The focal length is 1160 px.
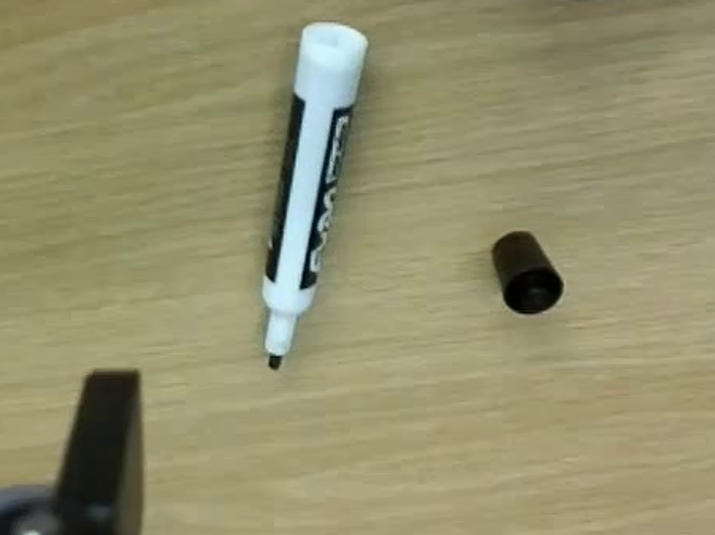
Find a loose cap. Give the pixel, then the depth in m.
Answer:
(527, 273), 0.364 m

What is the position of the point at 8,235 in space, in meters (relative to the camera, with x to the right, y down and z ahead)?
(-0.108, -0.010, 0.352)

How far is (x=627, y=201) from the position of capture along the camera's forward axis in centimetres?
38.1

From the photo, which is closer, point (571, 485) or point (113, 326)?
point (113, 326)

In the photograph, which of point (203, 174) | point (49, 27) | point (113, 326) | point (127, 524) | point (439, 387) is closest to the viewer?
point (127, 524)

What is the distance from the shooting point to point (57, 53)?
1.062ft

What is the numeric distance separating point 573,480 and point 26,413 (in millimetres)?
205

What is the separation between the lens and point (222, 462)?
419mm

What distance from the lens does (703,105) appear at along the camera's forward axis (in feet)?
1.199

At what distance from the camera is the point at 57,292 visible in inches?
14.41

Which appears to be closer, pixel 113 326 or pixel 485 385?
pixel 113 326

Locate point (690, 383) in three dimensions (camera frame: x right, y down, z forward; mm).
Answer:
(117, 42, 429)

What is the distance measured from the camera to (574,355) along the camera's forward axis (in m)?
0.414

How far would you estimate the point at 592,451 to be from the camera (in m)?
0.442

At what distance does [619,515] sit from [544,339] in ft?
0.321

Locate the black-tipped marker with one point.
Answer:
(314,187)

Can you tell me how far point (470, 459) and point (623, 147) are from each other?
0.133 metres

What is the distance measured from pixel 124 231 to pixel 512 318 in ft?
0.442

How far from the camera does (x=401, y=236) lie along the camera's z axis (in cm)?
37.5
